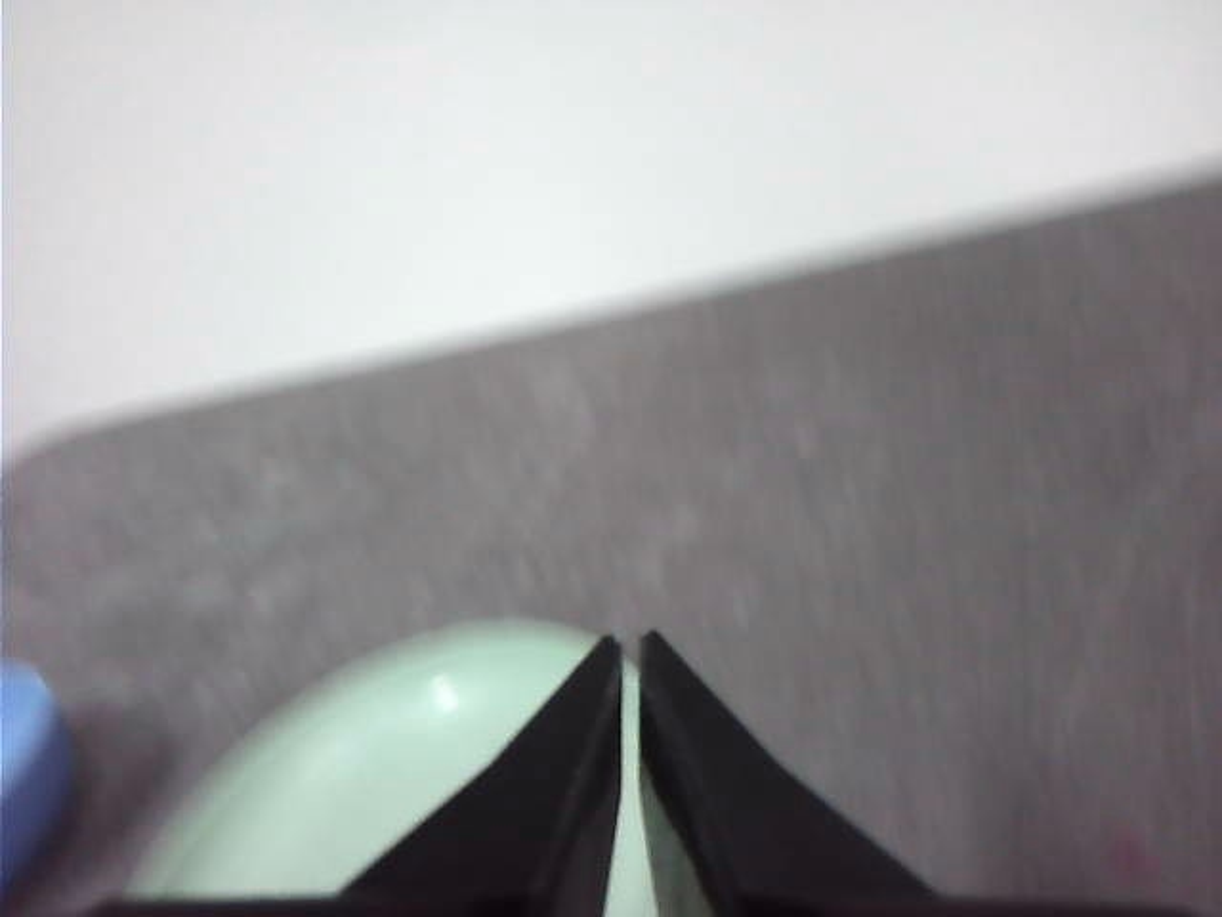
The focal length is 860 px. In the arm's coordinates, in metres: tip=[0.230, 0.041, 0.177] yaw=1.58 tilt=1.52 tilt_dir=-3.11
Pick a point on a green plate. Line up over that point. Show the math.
Green plate: pixel (379, 744)
Going straight down, the gripper lands: below the image
Error right in the image ≈ -0.159 m
Error up in the image ≈ 0.182 m
Image right, in the arm's axes = (cos(yaw), sin(yaw)) = (cos(1.58), sin(1.58)) = (-0.009, 1.000)
Image up, in the arm's axes = (-sin(yaw), cos(yaw)) = (-1.000, -0.009)
Move = error right · image right + error up · image up = -0.159 · (-0.009, 1.000) + 0.182 · (-1.000, -0.009) = (-0.181, -0.161) m
Goal = tip + move = (0.230, 0.041) + (-0.181, -0.161) = (0.049, -0.120) m
Distance to move = √((-0.181)² + (-0.161)²) = 0.242 m
Lined up to begin with (within 0.02 m)? 0.242 ≥ 0.02, so no
